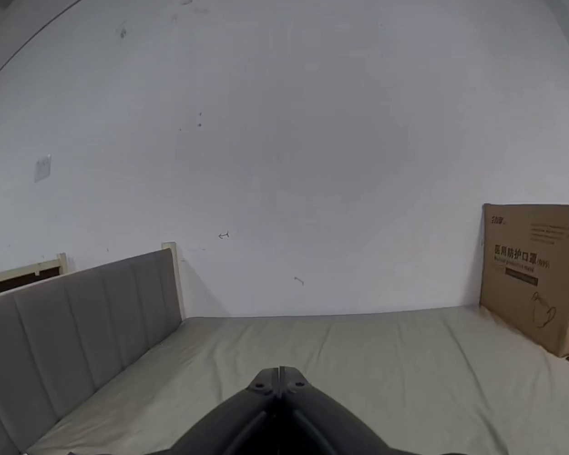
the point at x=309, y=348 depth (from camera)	31.5 inches.
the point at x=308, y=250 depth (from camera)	43.9 inches.
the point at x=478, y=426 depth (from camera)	13.0 inches.
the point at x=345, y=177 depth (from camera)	42.8 inches.
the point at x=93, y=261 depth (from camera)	48.9 inches.
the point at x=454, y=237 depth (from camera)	41.1 inches.
